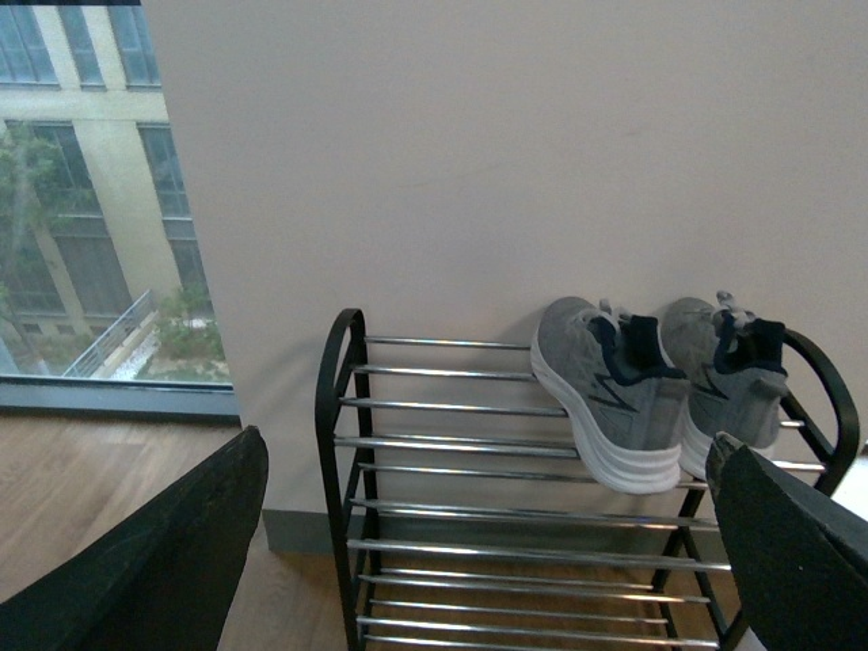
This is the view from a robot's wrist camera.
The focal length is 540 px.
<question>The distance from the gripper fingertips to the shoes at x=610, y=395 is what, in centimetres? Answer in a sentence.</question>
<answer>Distance from the claw tips to the shoes at x=610, y=395 is estimated at 37.4 centimetres.</answer>
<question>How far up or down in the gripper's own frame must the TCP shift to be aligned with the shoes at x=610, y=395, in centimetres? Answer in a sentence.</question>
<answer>The TCP, moving up or down in the gripper's frame to center on the shoes at x=610, y=395, needs to go 19.9 centimetres down.</answer>
